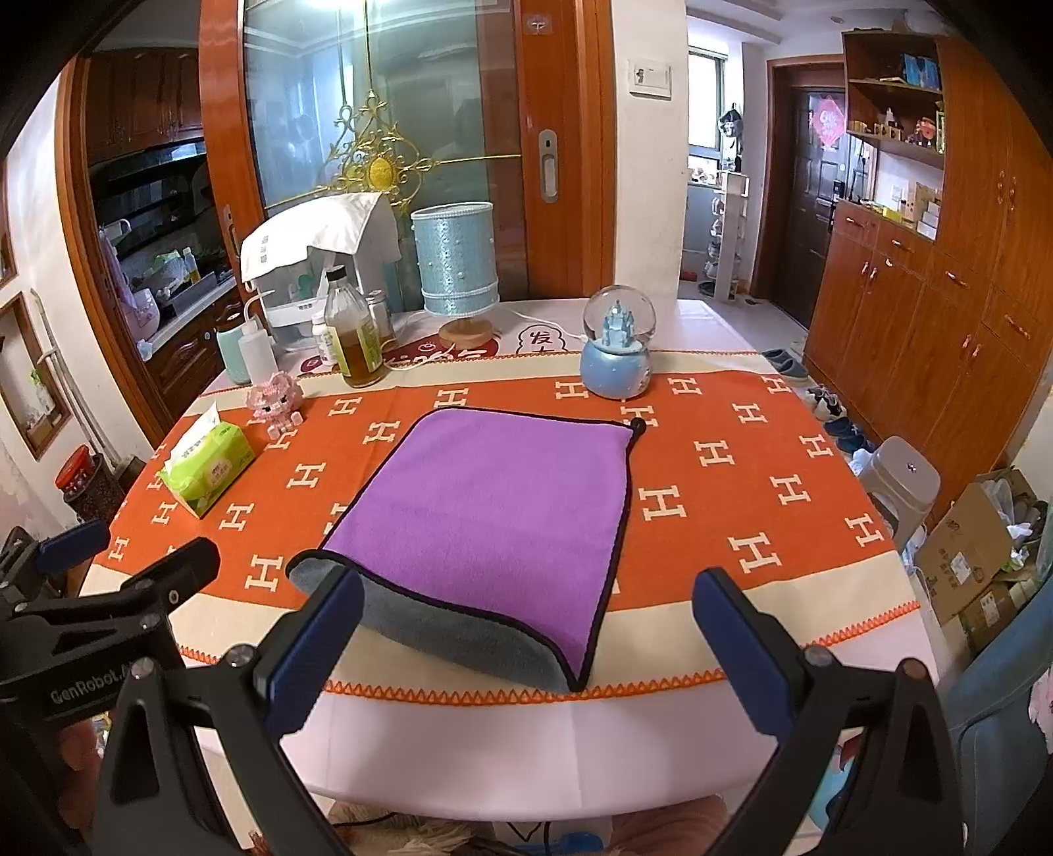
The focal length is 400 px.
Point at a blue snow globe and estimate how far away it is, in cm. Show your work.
Location: (619, 316)
Opposite edges: (588, 339), (647, 345)
Span in pixels = √((647 − 588)² + (345 − 339)²) = 59 px
Actual span ≈ 8.1 cm
Depth = focal length × actual span ÷ span in pixels = 400 × 8.1 ÷ 59 = 54.9 cm
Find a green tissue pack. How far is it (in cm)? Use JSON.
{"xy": [214, 453], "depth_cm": 42.6}
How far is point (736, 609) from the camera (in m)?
0.092
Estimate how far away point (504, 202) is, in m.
0.744
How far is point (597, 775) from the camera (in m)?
0.225
